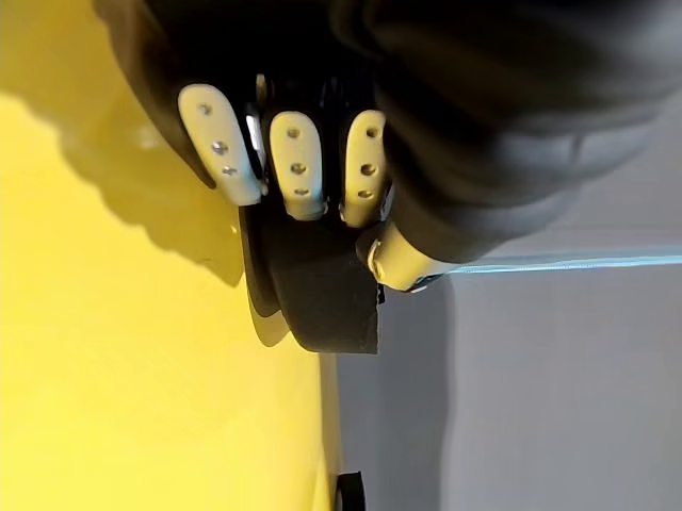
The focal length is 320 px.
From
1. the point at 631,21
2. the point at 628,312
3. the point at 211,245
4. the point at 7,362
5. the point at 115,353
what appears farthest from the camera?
the point at 628,312

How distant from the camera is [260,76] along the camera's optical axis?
96mm

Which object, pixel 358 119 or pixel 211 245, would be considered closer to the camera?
pixel 358 119

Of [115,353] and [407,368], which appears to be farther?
[407,368]

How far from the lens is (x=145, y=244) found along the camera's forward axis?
101 millimetres

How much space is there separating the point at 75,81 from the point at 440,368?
2.535ft

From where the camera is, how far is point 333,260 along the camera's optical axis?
5.57 inches

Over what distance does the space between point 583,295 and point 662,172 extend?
29.5 cm

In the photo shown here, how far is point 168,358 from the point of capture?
0.352 feet

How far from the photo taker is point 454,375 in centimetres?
74.5

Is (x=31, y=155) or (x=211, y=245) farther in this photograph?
(x=211, y=245)

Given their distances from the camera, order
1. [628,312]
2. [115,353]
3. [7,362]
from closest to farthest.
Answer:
[7,362], [115,353], [628,312]

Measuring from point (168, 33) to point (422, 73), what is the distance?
7.1cm

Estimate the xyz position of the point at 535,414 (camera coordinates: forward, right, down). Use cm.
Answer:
(76.9, 44.3, 35.8)

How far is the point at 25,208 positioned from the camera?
69 mm

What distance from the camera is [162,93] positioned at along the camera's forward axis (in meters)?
0.093

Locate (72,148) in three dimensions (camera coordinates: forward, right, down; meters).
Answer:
(0.080, -0.068, -0.029)

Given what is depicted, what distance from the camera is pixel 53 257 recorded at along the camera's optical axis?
0.244ft

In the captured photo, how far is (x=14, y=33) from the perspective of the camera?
2.65 inches

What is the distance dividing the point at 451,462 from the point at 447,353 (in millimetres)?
289

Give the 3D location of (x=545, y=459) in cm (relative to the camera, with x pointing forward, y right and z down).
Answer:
(79.4, 48.2, 48.1)

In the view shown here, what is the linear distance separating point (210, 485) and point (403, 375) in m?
0.661

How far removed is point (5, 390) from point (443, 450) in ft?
2.920
